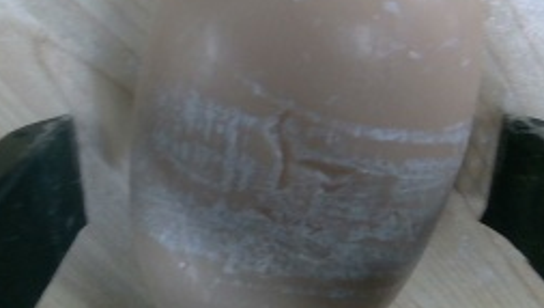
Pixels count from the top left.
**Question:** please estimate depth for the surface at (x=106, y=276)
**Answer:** Seen from the camera, the surface at (x=106, y=276) lies at a depth of 4.7 in.

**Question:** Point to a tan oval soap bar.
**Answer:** (x=304, y=110)

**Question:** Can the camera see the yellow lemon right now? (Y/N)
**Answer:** N

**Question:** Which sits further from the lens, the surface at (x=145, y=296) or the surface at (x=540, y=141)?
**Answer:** Depth comparison of the surface at (x=540, y=141) and the surface at (x=145, y=296): the farther is the surface at (x=145, y=296).

